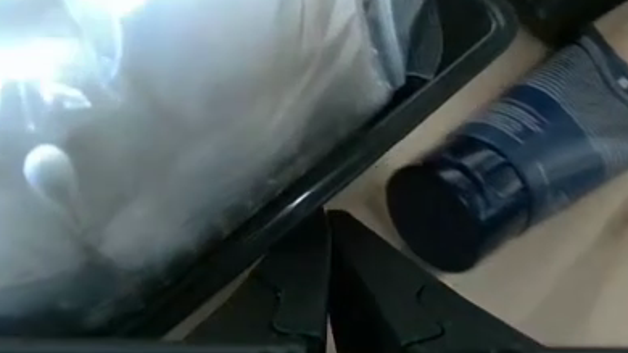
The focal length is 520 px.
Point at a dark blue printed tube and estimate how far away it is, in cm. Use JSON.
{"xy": [582, 121], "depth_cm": 13.6}
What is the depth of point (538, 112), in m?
0.13
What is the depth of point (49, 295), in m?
0.07
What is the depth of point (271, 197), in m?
0.09
